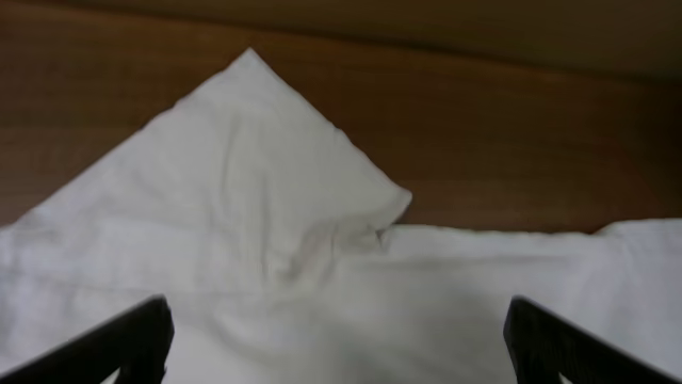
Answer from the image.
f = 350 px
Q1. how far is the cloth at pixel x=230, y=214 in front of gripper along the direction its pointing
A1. 0.14 meters more.

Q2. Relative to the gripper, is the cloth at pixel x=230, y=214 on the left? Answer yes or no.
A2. Yes

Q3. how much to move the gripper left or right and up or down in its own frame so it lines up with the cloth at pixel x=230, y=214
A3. The gripper should go 0.08 meters left and 0.05 meters down.

